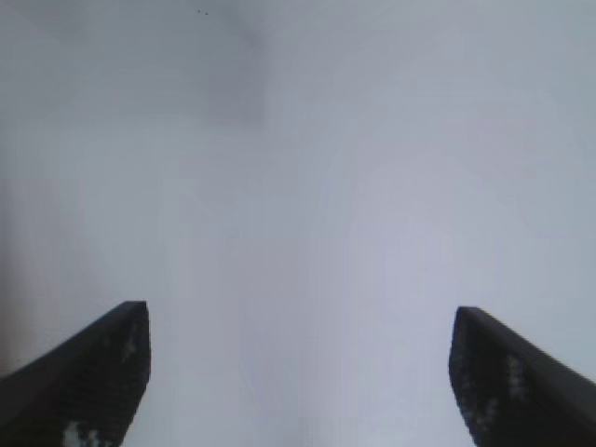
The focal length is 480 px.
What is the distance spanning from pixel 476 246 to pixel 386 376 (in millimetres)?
100

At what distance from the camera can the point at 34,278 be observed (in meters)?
0.282

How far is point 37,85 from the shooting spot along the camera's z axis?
10.16 inches

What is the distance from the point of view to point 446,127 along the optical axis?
0.884 ft

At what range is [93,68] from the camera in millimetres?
257

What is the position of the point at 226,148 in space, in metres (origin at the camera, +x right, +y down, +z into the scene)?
(-0.038, -0.037, 0.269)

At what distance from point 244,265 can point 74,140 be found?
0.381ft

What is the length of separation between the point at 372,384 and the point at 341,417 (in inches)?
1.20

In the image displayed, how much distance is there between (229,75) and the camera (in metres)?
0.260

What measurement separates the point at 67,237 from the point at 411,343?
215 millimetres

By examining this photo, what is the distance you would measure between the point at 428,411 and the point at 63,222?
25.1 cm

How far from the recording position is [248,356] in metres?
0.301

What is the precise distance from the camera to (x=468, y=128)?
0.270m

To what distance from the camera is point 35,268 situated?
0.280 meters

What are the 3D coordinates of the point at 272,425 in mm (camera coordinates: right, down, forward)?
(-14, 136, 311)

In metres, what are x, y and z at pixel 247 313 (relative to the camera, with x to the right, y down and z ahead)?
(-0.029, 0.061, 0.294)

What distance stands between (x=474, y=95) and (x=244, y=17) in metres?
0.131

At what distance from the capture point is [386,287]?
294 millimetres
